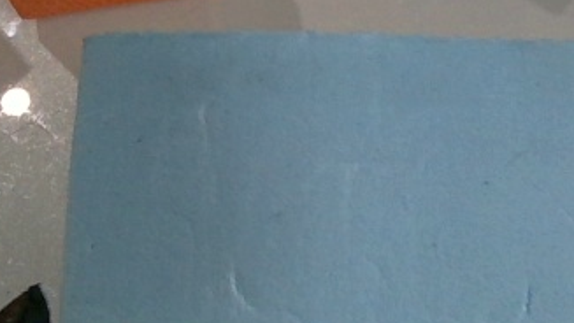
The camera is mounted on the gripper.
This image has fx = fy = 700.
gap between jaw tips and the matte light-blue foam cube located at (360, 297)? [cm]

The gap is 3.4 centimeters.

